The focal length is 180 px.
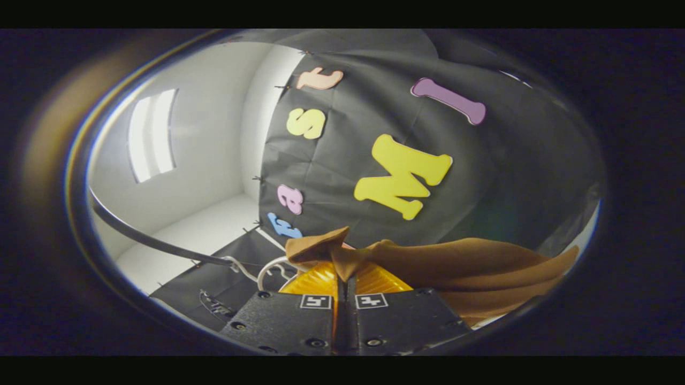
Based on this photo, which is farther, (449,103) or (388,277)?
(449,103)

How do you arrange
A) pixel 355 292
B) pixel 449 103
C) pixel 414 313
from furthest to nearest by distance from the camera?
pixel 449 103 → pixel 355 292 → pixel 414 313

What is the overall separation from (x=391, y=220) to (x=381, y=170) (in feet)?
0.779

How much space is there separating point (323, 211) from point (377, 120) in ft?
1.809

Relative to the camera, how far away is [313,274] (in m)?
0.105

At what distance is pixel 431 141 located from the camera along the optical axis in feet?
1.521

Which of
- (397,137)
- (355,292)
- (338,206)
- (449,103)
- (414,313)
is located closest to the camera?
(414,313)

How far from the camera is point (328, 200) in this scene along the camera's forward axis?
0.818m

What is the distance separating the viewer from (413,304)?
61mm

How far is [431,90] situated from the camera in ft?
1.235

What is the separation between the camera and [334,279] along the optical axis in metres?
0.099

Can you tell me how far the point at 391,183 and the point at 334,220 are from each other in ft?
1.212

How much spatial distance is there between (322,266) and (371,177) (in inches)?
22.16

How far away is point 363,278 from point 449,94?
1.887 ft

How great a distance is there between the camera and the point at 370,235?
753 mm

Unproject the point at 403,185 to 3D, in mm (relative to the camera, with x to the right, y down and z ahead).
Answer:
(216, -45, 588)

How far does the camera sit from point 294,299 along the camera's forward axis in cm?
6.8

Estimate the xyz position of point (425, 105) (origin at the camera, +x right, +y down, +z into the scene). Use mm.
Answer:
(256, -322, 413)

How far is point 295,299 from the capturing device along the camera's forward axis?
0.068 metres

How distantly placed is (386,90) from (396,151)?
0.821 feet

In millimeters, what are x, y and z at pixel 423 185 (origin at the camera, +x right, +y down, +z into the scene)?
(277, -45, 546)

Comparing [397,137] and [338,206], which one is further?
[338,206]

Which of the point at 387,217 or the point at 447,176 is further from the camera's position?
the point at 387,217
